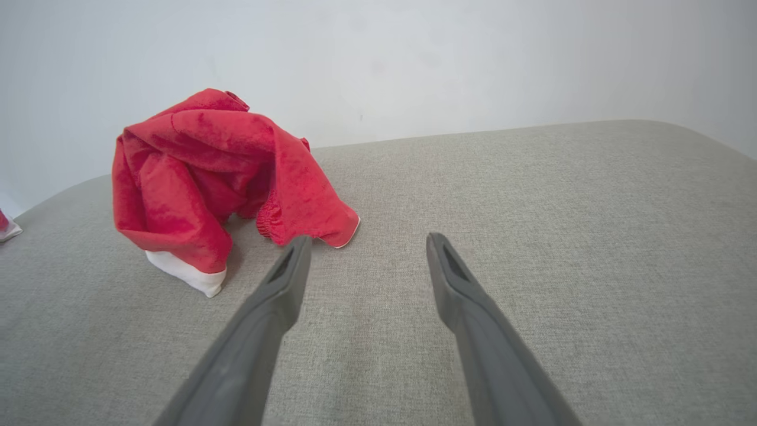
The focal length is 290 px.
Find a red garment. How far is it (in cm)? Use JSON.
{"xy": [209, 163], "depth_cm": 21.8}
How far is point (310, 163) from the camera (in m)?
0.210
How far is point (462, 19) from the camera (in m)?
0.479
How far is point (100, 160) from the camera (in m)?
0.724
